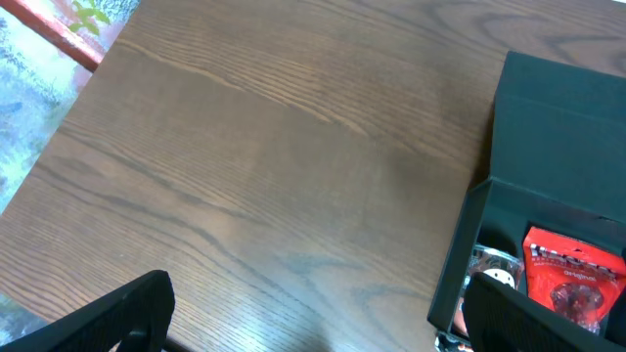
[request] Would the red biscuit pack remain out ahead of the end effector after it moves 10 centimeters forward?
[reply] Yes.
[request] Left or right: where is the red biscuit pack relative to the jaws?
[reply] Right.
